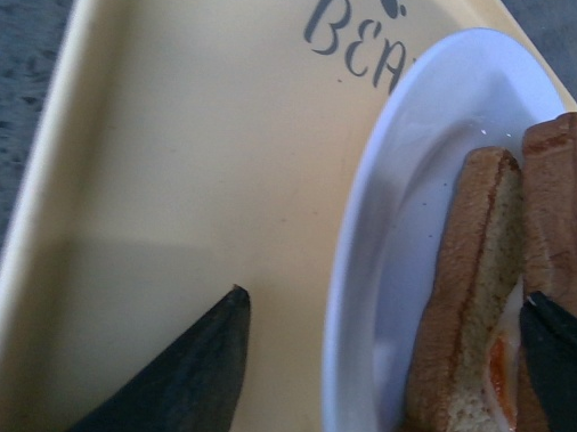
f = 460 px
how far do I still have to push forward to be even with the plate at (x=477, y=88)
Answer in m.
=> 0.075 meters
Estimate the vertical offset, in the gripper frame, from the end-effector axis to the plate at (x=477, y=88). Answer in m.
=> 0.028 meters up
